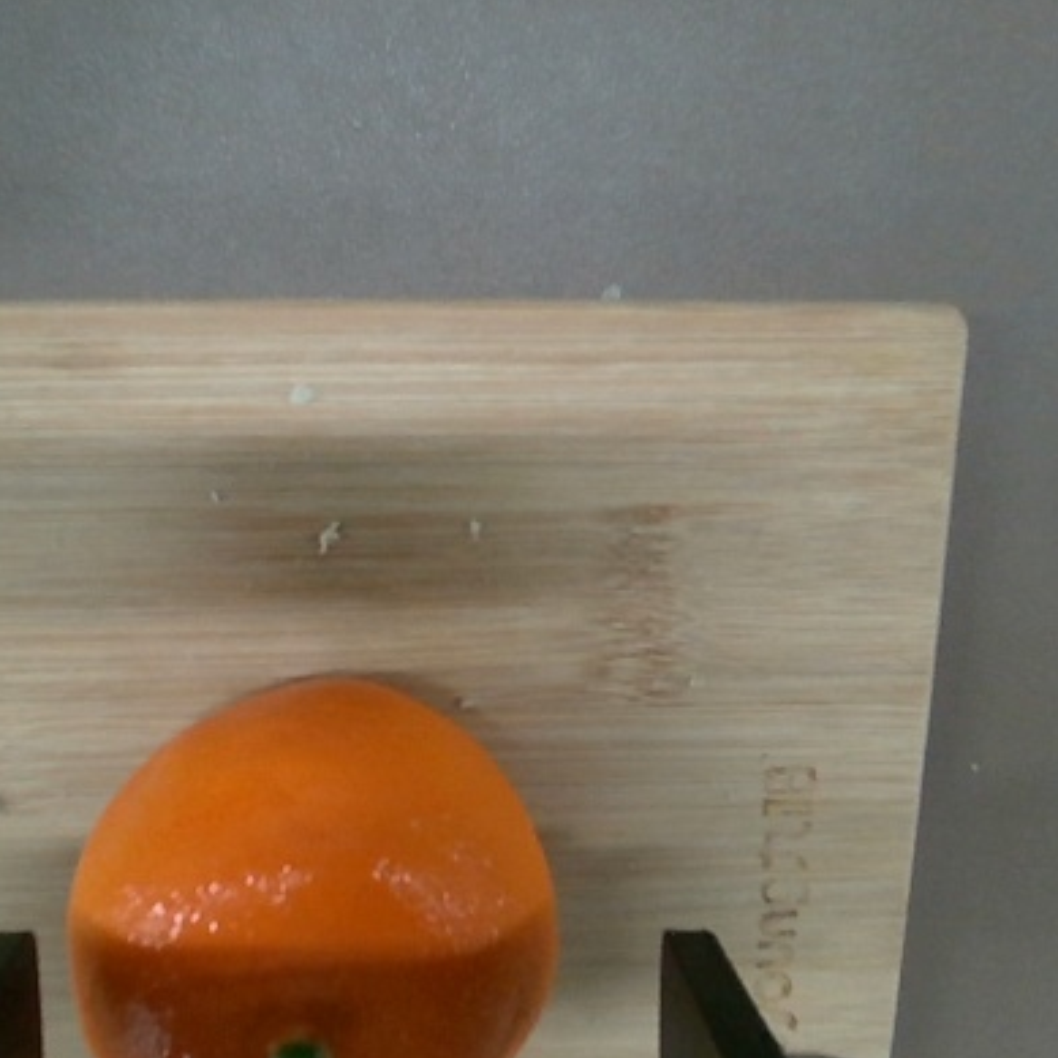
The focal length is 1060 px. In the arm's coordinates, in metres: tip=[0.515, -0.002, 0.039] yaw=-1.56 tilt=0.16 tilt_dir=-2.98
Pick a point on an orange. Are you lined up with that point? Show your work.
Orange: at (311, 923)
Going straight down, the gripper lands at: (353, 954)
Offset right in the picture ≈ -0.005 m
Offset up in the picture ≈ 0.020 m
Picture right, in the arm's axes = (cos(yaw), sin(yaw)) = (cos(-1.56), sin(-1.56)) = (0.011, -1.000)
Picture up, in the arm's axes = (-sin(yaw), cos(yaw)) = (1.000, 0.011)
Move = offset right * picture right + offset up * picture up = -0.005 * (0.011, -1.000) + 0.020 * (1.000, 0.011) = (0.020, 0.005) m
Target = tip + move = (0.515, -0.002) + (0.020, 0.005) = (0.535, 0.003) m
Length of the move = sqrt(0.020^2 + 0.005^2) = 0.021 m
Lined up (within 0.02 m)? 0.021 >= 0.02, so no
